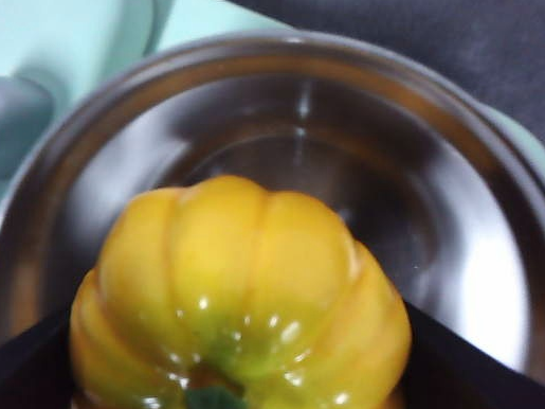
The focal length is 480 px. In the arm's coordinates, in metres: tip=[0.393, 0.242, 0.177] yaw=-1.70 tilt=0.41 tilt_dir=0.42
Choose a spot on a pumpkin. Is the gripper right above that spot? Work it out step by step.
Pumpkin: pixel (240, 296)
Where the gripper would land: (237, 313)
Error right in the picture ~ 0.009 m
Error up in the picture ~ 0.014 m
Picture right, in the arm's axes = (cos(yaw), sin(yaw)) = (cos(-1.70), sin(-1.70)) = (-0.129, -0.992)
Picture up, in the arm's axes = (-sin(yaw), cos(yaw)) = (0.992, -0.129)
Move = error right * picture right + error up * picture up = 0.009 * (-0.129, -0.992) + 0.014 * (0.992, -0.129) = (0.013, -0.011) m
Target = tip + move = (0.393, 0.242) + (0.013, -0.011) = (0.406, 0.231) m
Distance to move = sqrt(0.013**2 + (-0.011)**2) = 0.017 m
Lined up (within 0.02 m)? 0.017 < 0.02, so yes
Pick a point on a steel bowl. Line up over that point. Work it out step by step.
Steel bowl: pixel (311, 84)
Where the gripper would land: (237, 313)
Error right in the picture ~ 0.016 m
Error up in the picture ~ 0.065 m
Picture right, in the arm's axes = (cos(yaw), sin(yaw)) = (cos(-1.70), sin(-1.70)) = (-0.129, -0.992)
Picture up, in the arm's axes = (-sin(yaw), cos(yaw)) = (0.992, -0.129)
Move = error right * picture right + error up * picture up = 0.016 * (-0.129, -0.992) + 0.065 * (0.992, -0.129) = (0.062, -0.024) m
Target = tip + move = (0.393, 0.242) + (0.062, -0.024) = (0.455, 0.218) m
Distance to move = sqrt(0.062**2 + (-0.024)**2) = 0.066 m
Already lined up (within 0.02 m)? 0.066 >= 0.02, so no
